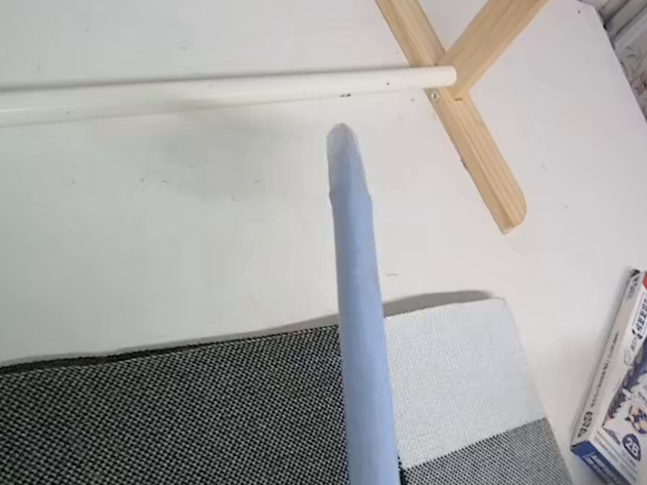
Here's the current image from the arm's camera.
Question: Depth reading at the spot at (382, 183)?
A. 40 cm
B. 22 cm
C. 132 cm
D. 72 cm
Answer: A.

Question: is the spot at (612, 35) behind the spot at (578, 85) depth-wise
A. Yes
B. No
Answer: A.

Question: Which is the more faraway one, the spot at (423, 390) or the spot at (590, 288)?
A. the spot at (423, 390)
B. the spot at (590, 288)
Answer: B.

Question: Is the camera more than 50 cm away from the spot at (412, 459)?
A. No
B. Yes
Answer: A.

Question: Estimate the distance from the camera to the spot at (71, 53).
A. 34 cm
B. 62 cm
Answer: A.

